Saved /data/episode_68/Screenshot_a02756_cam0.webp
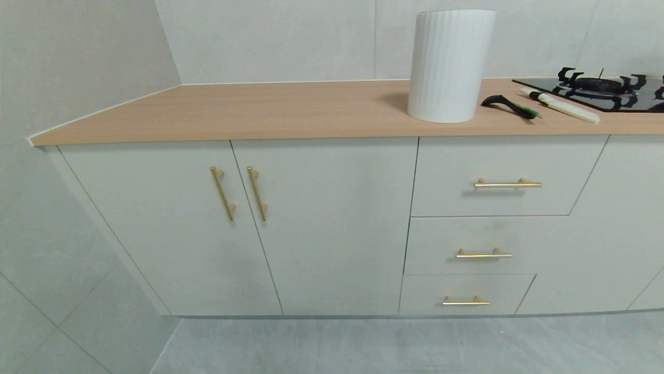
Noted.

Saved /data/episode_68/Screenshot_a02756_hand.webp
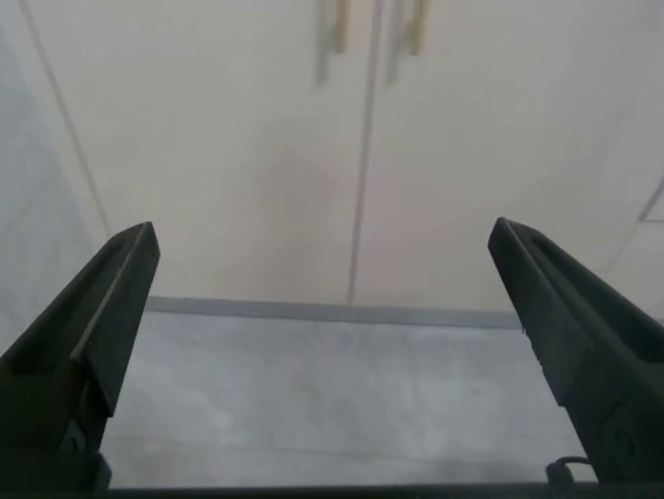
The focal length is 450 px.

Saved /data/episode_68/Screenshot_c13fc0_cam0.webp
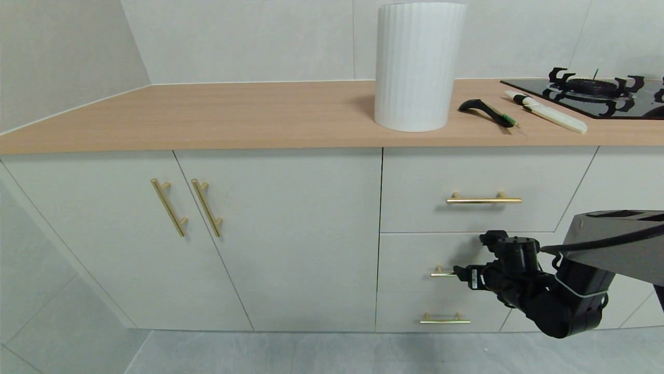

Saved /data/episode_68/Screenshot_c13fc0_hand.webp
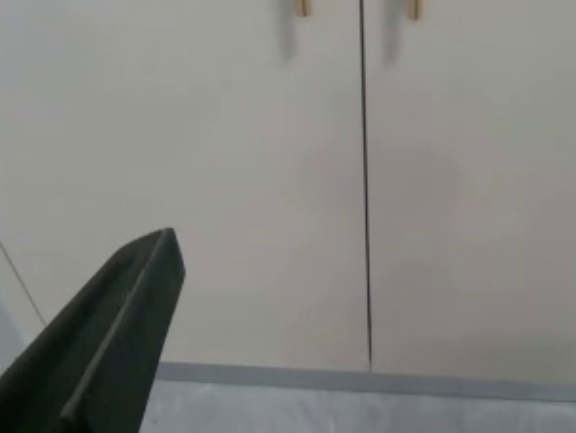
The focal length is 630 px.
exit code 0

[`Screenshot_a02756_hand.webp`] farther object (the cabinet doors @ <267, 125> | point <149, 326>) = Point <149, 326>
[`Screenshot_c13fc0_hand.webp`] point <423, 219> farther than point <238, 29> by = 3.3in
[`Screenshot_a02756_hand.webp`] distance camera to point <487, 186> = 25.8in
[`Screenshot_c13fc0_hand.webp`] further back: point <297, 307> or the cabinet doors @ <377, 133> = Point <297, 307>
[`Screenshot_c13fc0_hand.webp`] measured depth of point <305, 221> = 24.5in
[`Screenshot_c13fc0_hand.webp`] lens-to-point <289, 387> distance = 34.0in
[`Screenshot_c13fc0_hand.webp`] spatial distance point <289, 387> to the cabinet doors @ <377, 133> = 17.8in
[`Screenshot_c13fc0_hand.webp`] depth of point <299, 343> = 29.1in
